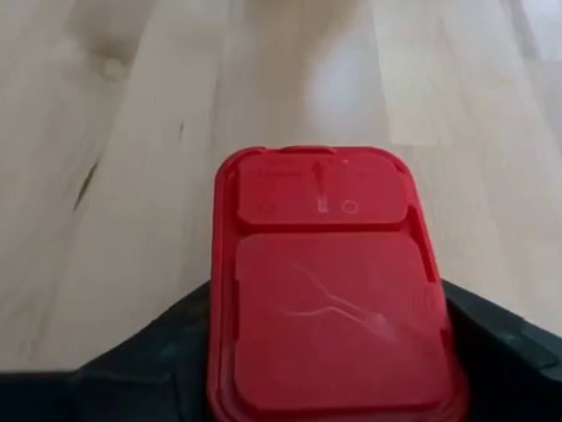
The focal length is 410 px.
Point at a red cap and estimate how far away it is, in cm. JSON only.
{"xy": [242, 314], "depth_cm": 7.3}
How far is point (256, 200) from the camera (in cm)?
8.6
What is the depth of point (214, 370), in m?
0.069
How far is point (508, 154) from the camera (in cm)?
21.6
